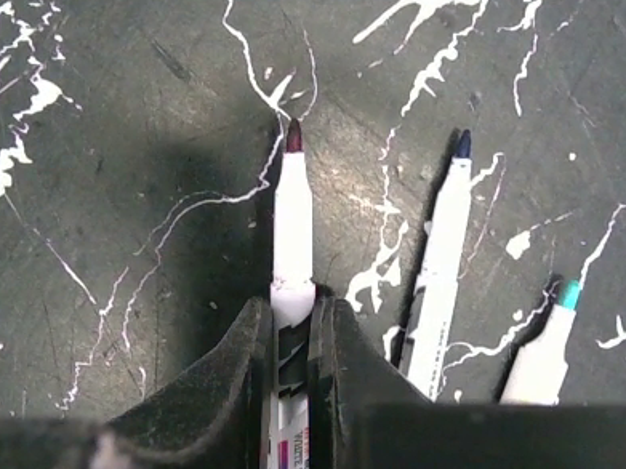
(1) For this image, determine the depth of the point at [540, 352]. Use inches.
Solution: 6.1 in
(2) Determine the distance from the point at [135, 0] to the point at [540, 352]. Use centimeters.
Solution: 12.7 cm
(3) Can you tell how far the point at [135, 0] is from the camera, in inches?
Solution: 5.6 in
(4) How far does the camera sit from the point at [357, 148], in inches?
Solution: 5.9 in
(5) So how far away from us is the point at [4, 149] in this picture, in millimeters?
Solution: 142 mm
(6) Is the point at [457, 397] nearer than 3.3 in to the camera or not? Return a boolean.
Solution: false
